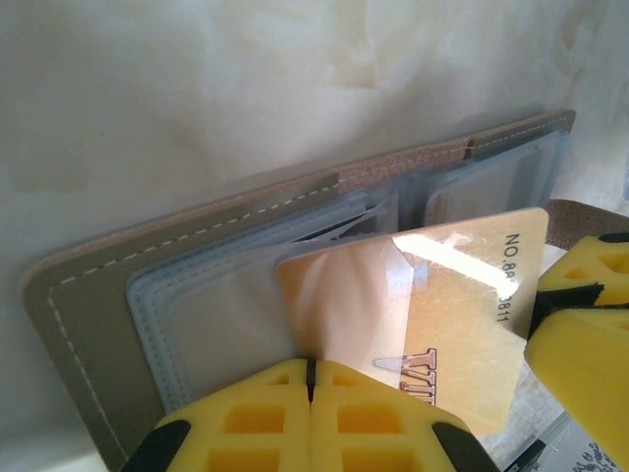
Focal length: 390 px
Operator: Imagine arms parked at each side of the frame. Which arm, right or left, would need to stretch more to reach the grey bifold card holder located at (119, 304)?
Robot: right
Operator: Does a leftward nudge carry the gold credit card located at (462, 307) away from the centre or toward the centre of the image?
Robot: toward the centre
